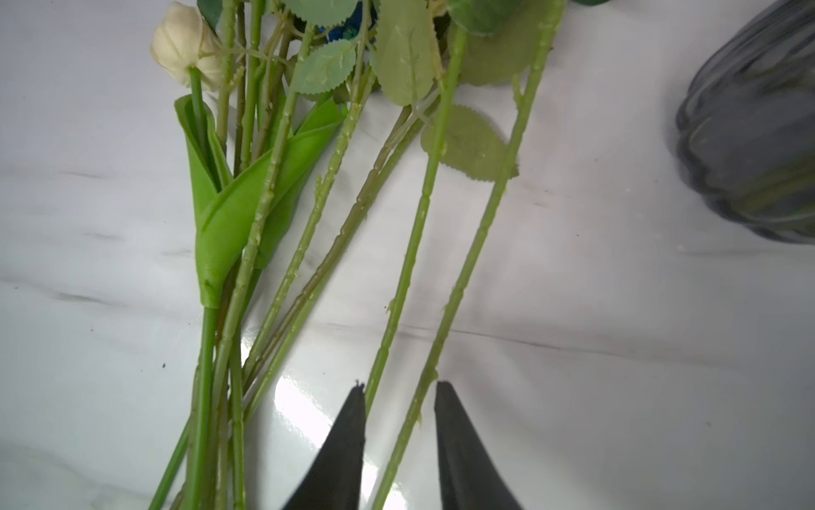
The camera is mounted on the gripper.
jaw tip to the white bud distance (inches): 7.7
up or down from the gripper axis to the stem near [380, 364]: down
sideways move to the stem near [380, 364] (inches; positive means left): 0.4
